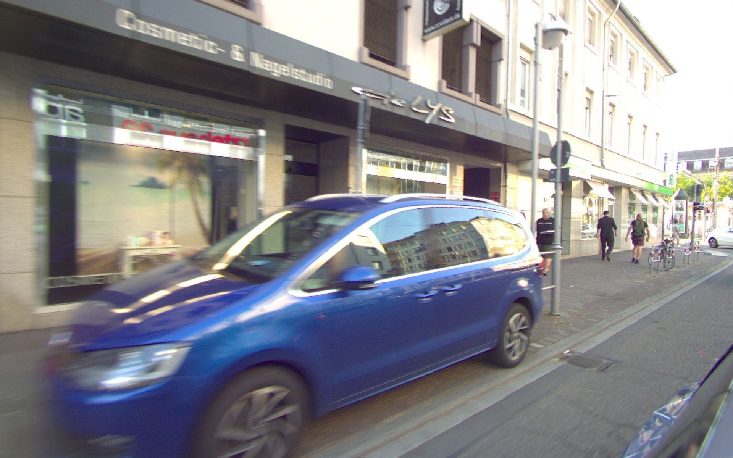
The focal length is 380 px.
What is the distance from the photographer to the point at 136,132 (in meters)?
5.22

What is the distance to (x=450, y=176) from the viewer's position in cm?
987

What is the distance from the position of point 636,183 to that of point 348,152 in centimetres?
1886

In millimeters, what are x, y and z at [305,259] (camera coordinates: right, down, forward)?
(-613, 373, 4187)

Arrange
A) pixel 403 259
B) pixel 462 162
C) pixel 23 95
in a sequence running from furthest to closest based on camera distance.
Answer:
pixel 462 162, pixel 23 95, pixel 403 259

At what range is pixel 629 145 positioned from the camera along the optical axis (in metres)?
20.0

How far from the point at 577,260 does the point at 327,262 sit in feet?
41.5

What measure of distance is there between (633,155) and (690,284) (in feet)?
43.5

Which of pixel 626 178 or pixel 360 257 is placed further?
pixel 626 178

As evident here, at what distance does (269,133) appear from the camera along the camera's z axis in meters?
6.53

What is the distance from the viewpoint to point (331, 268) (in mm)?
4084

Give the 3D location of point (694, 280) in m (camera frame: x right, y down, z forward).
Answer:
(8.87, 1.43, 10.09)

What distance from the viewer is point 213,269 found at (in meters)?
2.83

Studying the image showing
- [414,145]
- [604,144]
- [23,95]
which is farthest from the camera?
[604,144]

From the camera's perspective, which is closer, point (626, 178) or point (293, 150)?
point (293, 150)

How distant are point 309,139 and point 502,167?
20.9 feet

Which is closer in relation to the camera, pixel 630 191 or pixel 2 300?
pixel 2 300

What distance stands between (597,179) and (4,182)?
18795 millimetres

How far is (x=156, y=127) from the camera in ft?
19.2

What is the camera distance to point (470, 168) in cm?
1238

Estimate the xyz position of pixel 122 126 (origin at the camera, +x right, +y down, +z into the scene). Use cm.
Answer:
(-351, -139, 558)

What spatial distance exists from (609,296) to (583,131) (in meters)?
10.5

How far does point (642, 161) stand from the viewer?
21271mm
